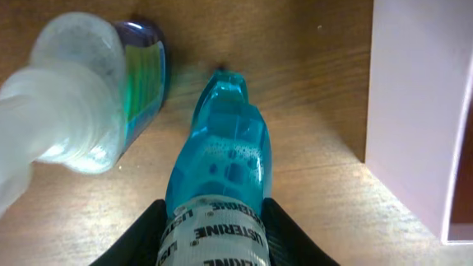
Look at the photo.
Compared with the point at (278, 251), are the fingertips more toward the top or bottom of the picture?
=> top
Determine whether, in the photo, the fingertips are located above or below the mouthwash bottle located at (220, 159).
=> below
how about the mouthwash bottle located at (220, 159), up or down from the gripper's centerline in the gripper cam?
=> up
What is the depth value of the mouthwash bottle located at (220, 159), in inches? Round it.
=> 4 inches
